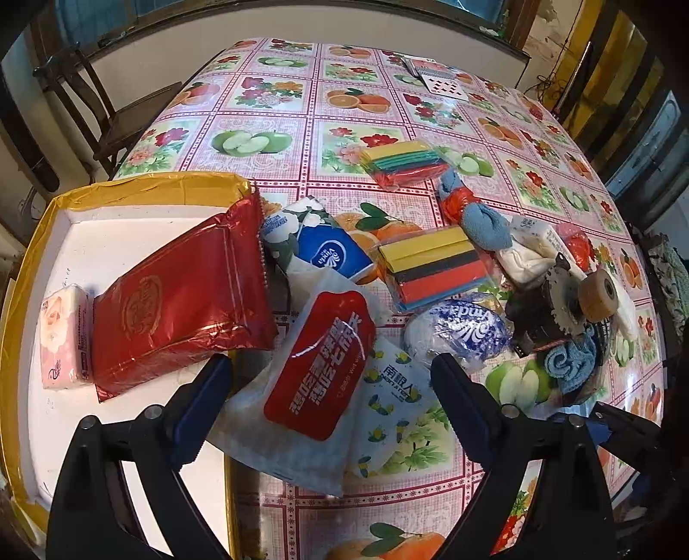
> How far is the red label seen at <319, 366> from me, looking through this camera?
4.5 inches
> How far is the blue tissue pack seen at <319, 246> from me, looking through this camera?
6.7 inches
> How far is the red foil pack seen at <181, 302> from me, looking through this camera?
4.3 inches
> How far is the crumpled blue-white pack seen at <461, 332> from me, looking through this camera?
6.0 inches
> How far is the spot at pixel <421, 360> from me, looking through this camera?
5.9 inches
